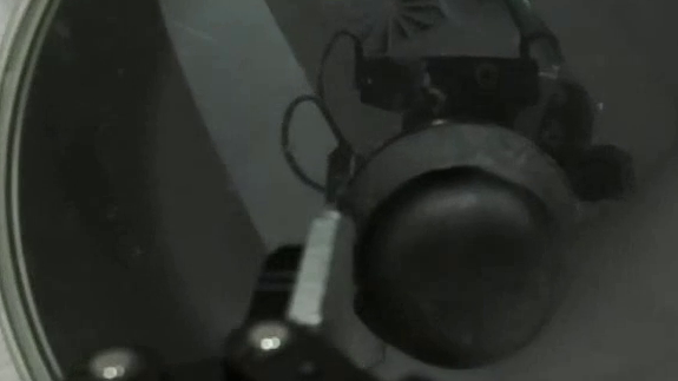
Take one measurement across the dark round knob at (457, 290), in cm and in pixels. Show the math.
Actual size ≈ 4.6 cm
Endpoints: (457, 168), (457, 367)
Apparent size = 367 - 168 = 199 px
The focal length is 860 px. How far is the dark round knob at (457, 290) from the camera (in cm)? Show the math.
Distance from the camera = focal length * actual size / apparent size = 860 * 4.6 / 199 = 19.9 cm
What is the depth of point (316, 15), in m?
0.229
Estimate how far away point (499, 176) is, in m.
0.199
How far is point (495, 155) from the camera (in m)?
0.203
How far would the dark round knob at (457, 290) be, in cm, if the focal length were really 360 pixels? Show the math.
Distance from the camera = focal length * actual size / apparent size = 360 * 4.6 / 199 = 8.3 cm
